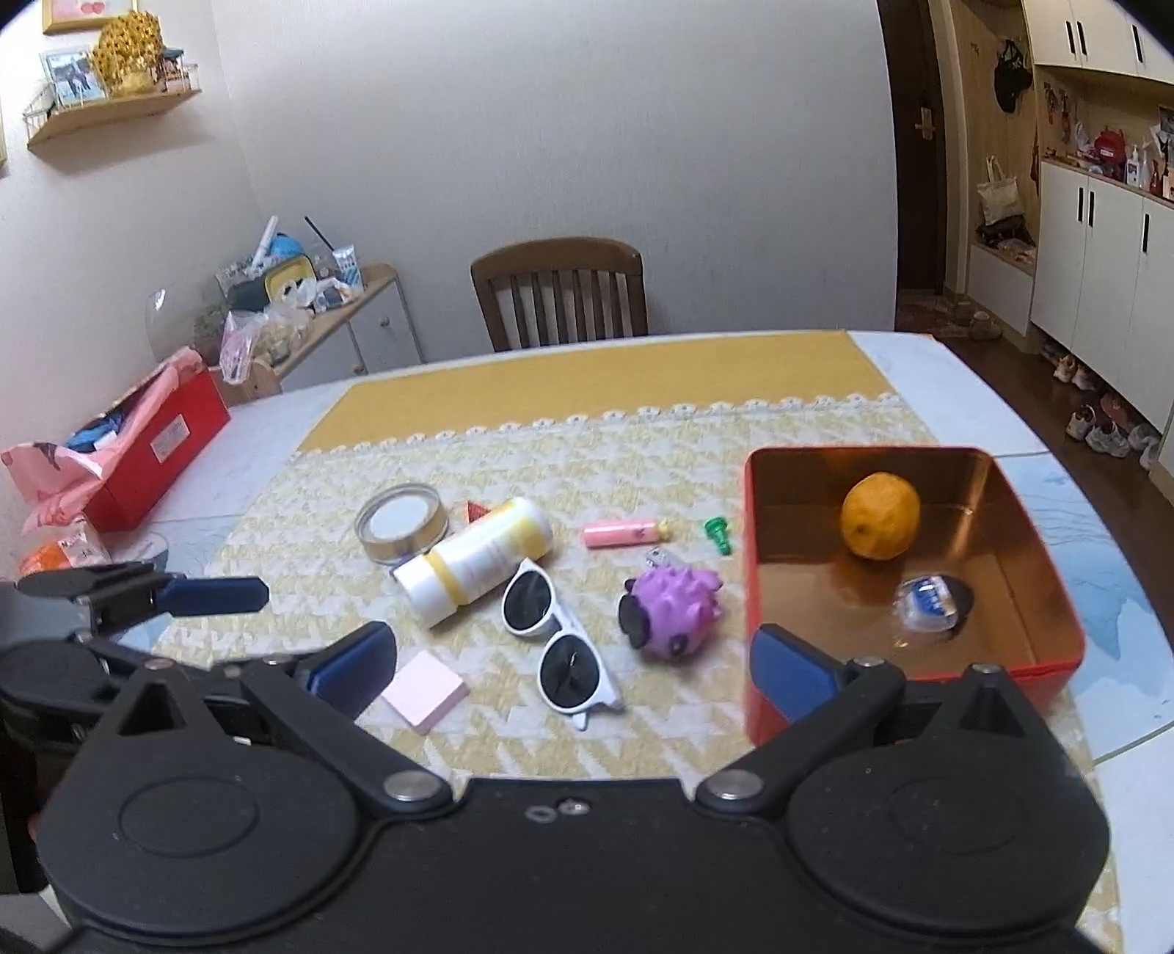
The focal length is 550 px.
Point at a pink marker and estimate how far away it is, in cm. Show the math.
Pixel: (633, 531)
Endpoints: (582, 535), (668, 529)
Span in pixels = sqrt((668 - 582)^2 + (535 - 529)^2) = 86 px
True span ≈ 6.1 cm
Distance = focal length * true span / span in pixels = 550 * 6.1 / 86 = 39.0 cm
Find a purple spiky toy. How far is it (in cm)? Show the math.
Pixel: (670, 610)
Endpoints: (618, 612), (721, 612)
Span in pixels = 721 - 618 = 103 px
True span ≈ 5.8 cm
Distance = focal length * true span / span in pixels = 550 * 5.8 / 103 = 31.0 cm
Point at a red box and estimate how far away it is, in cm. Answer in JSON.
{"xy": [193, 415], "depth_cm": 68.4}
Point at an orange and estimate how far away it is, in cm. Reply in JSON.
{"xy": [882, 508], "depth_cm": 29.0}
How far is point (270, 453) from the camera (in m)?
0.63
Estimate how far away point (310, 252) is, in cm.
113.6
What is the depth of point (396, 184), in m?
1.13
